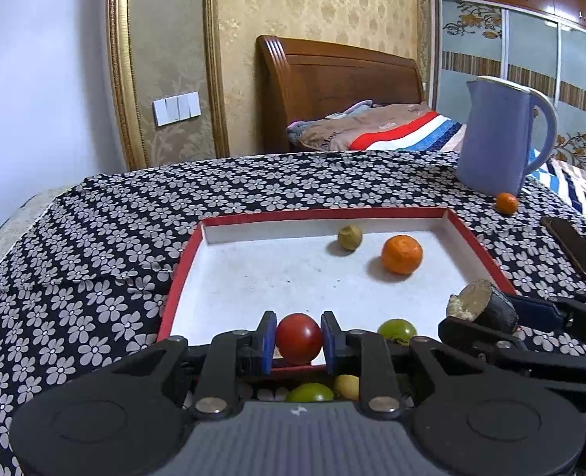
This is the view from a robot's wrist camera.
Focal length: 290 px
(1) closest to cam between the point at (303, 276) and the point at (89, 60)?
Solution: The point at (303, 276) is nearer.
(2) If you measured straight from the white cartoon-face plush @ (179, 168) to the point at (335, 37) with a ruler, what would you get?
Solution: There isn't a white cartoon-face plush in this view.
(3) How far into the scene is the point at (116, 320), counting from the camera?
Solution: Looks like 10.1 inches.
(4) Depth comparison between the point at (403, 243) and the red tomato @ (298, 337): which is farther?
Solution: I think the point at (403, 243).
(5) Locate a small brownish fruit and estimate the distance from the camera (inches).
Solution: (349, 238), 12.7 inches
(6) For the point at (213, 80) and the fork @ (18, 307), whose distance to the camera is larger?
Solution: I can't find the fork in this picture.
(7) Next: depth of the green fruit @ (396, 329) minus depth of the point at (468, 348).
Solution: My estimate is 3.2 inches.
